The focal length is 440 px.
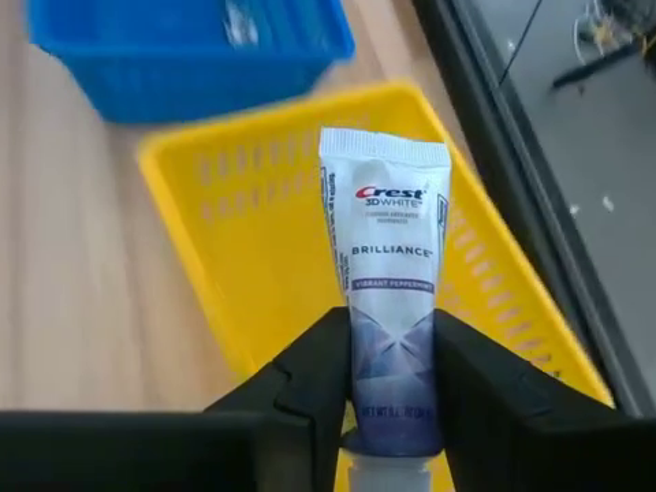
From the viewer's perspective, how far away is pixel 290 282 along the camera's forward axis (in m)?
0.197

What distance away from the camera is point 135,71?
160mm

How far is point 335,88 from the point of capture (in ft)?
0.810

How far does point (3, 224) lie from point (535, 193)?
24.4 cm

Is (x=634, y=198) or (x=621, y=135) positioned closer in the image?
(x=634, y=198)

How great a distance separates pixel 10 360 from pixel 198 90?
119 millimetres

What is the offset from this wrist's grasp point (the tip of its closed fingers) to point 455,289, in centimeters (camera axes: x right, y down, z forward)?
(3.8, -0.1, 8.0)

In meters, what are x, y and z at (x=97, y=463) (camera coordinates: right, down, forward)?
(-0.018, 0.017, 0.036)

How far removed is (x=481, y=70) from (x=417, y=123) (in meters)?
0.110

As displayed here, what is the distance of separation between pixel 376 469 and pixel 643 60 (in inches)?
91.67

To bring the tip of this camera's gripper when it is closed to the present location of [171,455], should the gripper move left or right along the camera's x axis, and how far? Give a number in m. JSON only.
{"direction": "left", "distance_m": 0.029}

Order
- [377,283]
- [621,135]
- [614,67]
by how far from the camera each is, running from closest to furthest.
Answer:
[377,283]
[621,135]
[614,67]

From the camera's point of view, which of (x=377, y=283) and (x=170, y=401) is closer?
(x=377, y=283)

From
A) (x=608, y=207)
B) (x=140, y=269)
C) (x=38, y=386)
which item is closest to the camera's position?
(x=38, y=386)

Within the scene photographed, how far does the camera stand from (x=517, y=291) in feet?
0.537

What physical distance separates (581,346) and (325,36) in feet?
0.620

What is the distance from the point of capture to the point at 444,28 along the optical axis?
267 millimetres

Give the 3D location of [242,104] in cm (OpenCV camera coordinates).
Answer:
(-3.8, -6.3, 20.1)

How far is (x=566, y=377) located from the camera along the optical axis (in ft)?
0.507

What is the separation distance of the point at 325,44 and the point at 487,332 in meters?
0.140

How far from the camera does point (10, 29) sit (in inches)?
8.16

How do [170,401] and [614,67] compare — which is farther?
[614,67]

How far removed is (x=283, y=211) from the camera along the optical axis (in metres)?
0.204

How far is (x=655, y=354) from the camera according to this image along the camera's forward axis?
128.1 cm

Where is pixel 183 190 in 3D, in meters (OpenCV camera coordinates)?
(-0.051, -0.020, 0.163)

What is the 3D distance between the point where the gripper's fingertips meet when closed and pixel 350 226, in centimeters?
2.7

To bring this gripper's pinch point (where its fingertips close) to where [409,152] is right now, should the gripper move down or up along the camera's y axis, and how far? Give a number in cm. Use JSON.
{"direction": "up", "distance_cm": 4.3}
